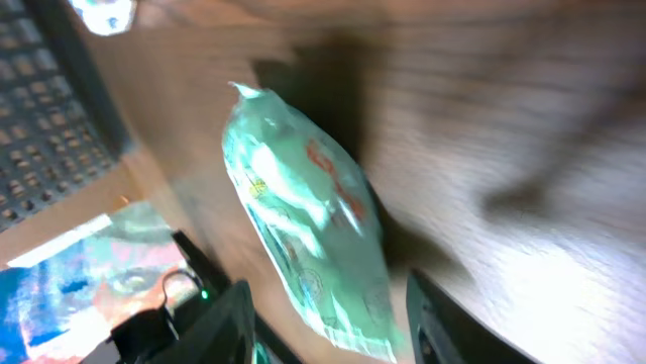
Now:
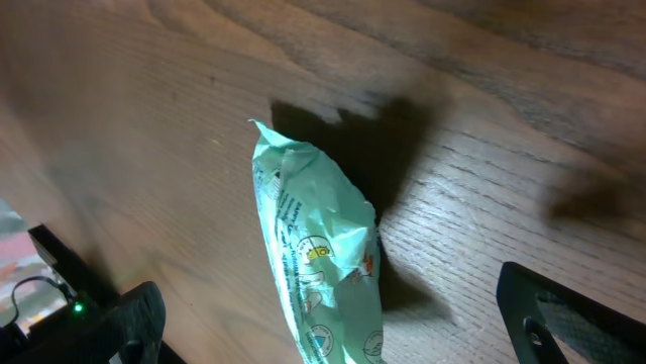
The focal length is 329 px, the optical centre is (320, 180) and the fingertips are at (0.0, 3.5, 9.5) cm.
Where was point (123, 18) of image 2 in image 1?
[159, 31]
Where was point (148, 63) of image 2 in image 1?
[181, 63]
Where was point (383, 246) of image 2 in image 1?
[376, 195]
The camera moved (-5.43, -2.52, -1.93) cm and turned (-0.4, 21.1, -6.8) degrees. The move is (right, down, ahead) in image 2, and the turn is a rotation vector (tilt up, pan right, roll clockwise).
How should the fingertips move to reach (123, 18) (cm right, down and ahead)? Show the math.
Same point in image 1: (159, 31)
Lens distortion: small
Without the rotation = (159, 31) rotated by (0.4, -21.1, 6.8) degrees = (-7, -50)
Shift in x = -7 - 123 = -130 px
Pixels from centre = -7 - 320 = -327 px
Depth = (focal length * move right - pixels from centre * move ahead) / shift = (329 * (-5.43) - (-327) * (-1.93)) / (-130) = (-1786.47 - 631.11) / (-130) = -2417.58 / (-130) = 18.6 cm
Right of the camera: about -11.3 cm
Down from the camera: about -9.3 cm
From the fingertips = (right, down, depth) - fingertips = (-11.3, -9.3, 18.6) - (0.0, 3.5, 9.5) = (-11.3, -12.8, 9.1) cm
Would the fingertips close on that exact spot? no
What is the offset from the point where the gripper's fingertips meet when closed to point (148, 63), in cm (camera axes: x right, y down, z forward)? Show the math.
Same point in image 1: (181, 63)
Lens distortion: small
Without the rotation = (181, 63) rotated by (0.4, -21.1, 6.8) degrees = (24, 0)
Shift in x = 24 - 148 = -124 px
Pixels from centre = 24 - 320 = -296 px
Depth = (focal length * move right - pixels from centre * move ahead) / shift = (329 * (-5.43) - (-296) * (-1.93)) / (-124) = (-1786.47 - 571.28) / (-124) = -2357.75 / (-124) = 19.0 cm
Right of the camera = (x - centre x) * depth / focal length = (148 - 320) * 19.0 / 329 = -9.9 cm
Down from the camera = (y - centre y) * depth / focal length = (63 - 180) * 19.0 / 329 = -6.8 cm
From the fingertips = (right, down, depth) - fingertips = (-9.9, -6.8, 19.0) - (0.0, 3.5, 9.5) = (-9.9, -10.3, 9.5) cm
Would the fingertips close on that exact spot? no
